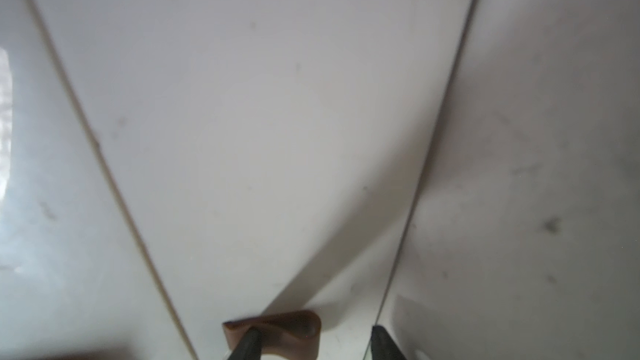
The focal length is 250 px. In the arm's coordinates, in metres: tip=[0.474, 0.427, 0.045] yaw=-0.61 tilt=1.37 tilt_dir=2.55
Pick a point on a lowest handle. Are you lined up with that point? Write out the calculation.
Lowest handle: at (296, 336)
Spot straight below the gripper: (315, 336)
Offset right in the picture ≈ 0.000 m
Offset up in the picture ≈ 0.002 m
Picture right, in the arm's axes = (cos(yaw), sin(yaw)) = (cos(-0.61), sin(-0.61)) = (0.820, -0.573)
Picture up, in the arm's axes = (-sin(yaw), cos(yaw)) = (0.573, 0.820)
Move = offset right · picture right + offset up · picture up = 0.000 · (0.820, -0.573) + 0.002 · (0.573, 0.820) = (0.001, 0.002) m
New position = tip + move = (0.474, 0.427) + (0.001, 0.002) = (0.475, 0.429) m
Length of the move = √(0.001² + 0.002²) = 0.002 m
Lined up (within 0.02 m)? 0.002 < 0.02, so yes
